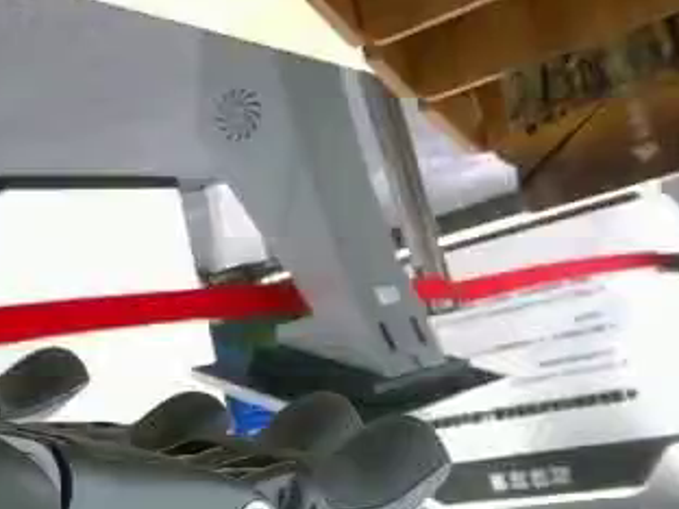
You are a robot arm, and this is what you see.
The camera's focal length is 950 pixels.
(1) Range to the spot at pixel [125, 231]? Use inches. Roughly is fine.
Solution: 152 inches or so.
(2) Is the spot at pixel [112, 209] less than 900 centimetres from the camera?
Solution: Yes
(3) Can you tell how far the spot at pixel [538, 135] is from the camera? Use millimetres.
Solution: It's 215 millimetres away.
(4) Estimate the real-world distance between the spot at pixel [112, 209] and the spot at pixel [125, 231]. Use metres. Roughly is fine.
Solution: Around 0.11 metres.
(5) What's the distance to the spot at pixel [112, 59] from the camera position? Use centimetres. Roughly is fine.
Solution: Roughly 250 centimetres from the viewpoint.
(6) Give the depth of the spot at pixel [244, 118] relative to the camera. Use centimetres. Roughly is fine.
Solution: It's 155 centimetres away.
